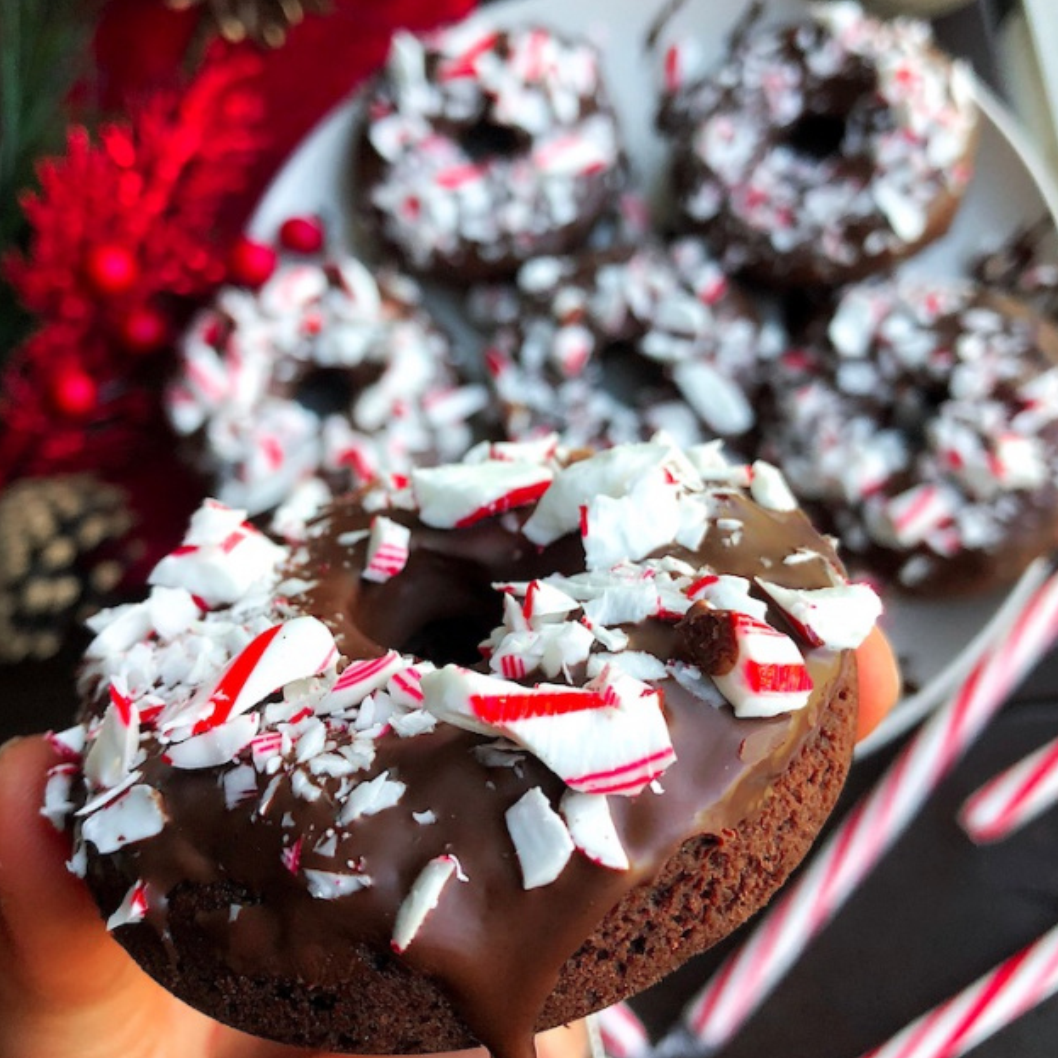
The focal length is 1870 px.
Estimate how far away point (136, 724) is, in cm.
31.1
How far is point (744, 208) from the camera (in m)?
0.47
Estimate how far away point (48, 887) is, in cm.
34.2
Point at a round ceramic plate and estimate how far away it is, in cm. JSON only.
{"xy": [632, 82], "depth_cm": 50.5}
